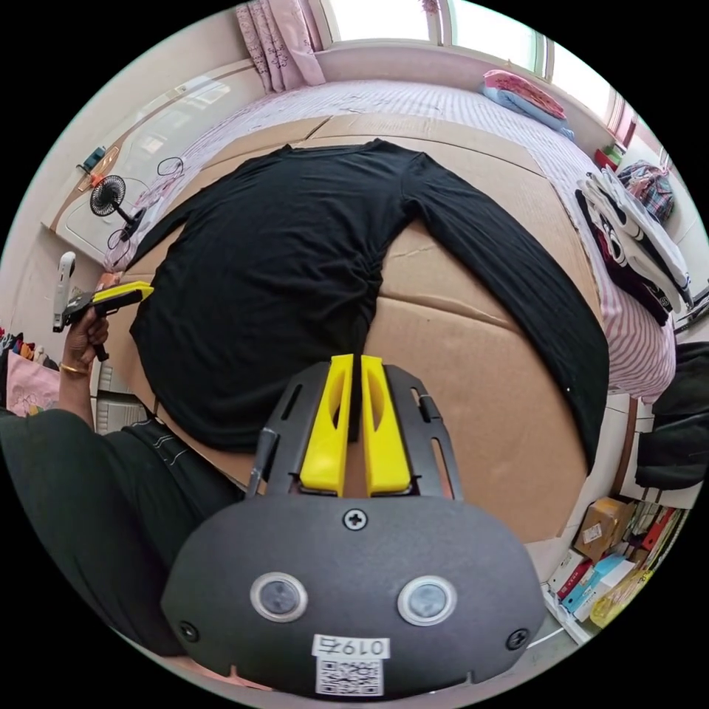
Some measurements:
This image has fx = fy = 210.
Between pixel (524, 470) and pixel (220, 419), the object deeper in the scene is pixel (220, 419).
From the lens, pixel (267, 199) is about 383 mm away.
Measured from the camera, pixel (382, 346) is 276 mm away.
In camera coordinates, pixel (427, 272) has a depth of 293 mm.
